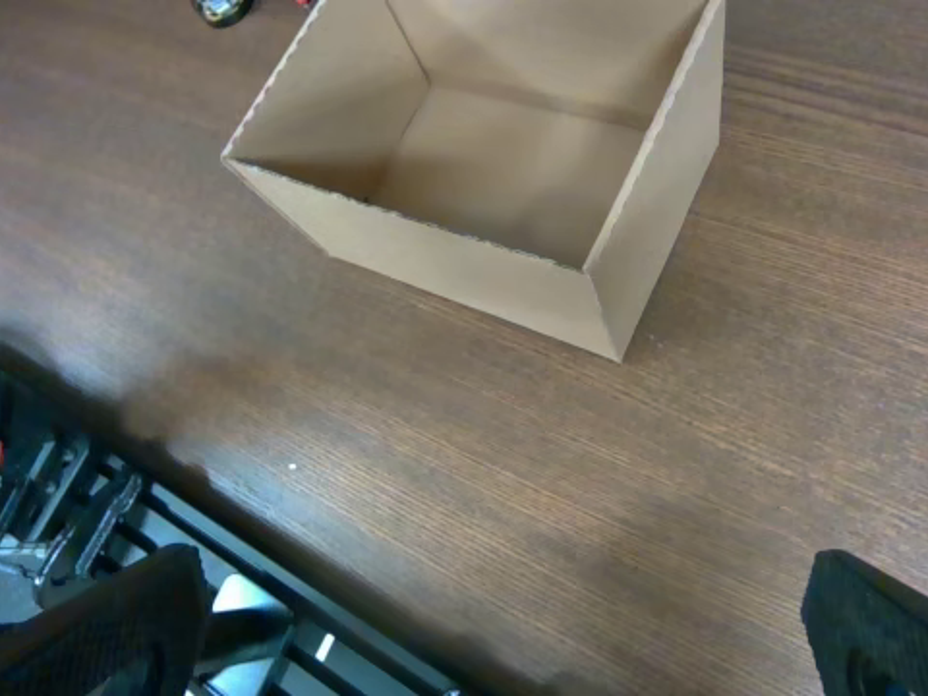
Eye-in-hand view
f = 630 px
How much do I need to move up or down, in my own frame, to center the gripper on the box seen at x=472, y=138 in cm? Reply in plain English.
Answer: The gripper's vertical error to the box seen at x=472, y=138, expressed in its own frame, is 3 cm up.
How far is the box seen at x=472, y=138 from where the picture was taken in cm? Reply in plain English.
Answer: From where the picture was taken, the box seen at x=472, y=138 is about 38 cm away.
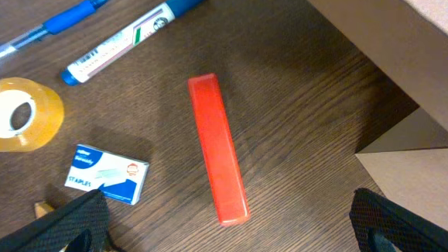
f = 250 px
How much do I need to move up or down, in my own frame, to center the gripper on the blue pen seen at x=91, y=63 in cm? Reply in plain English.
Answer: The gripper's vertical error to the blue pen seen at x=91, y=63, expressed in its own frame, is 2 cm up.
How far is the blue pen seen at x=91, y=63 from where the picture was taken in cm? Reply in plain English.
Answer: From where the picture was taken, the blue pen seen at x=91, y=63 is about 19 cm away.
